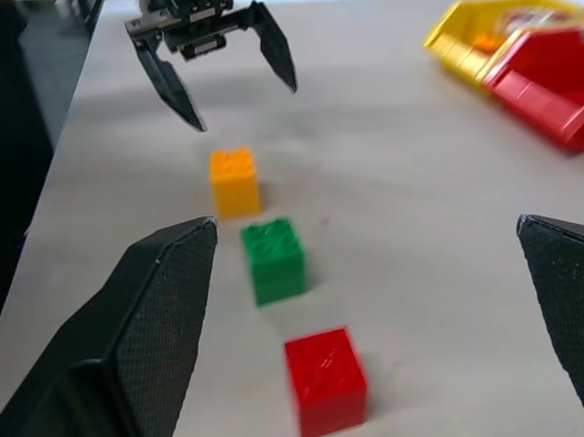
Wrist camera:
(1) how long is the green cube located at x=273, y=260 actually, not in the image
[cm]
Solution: 4.5 cm end to end.
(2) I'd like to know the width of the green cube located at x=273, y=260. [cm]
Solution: Something like 3.0 cm.
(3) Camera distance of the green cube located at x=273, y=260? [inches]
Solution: Maybe 9.2 in.
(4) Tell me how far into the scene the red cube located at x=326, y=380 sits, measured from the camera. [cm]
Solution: 18.1 cm or so.
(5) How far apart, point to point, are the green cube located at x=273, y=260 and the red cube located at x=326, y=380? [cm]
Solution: The distance is about 7.2 cm.
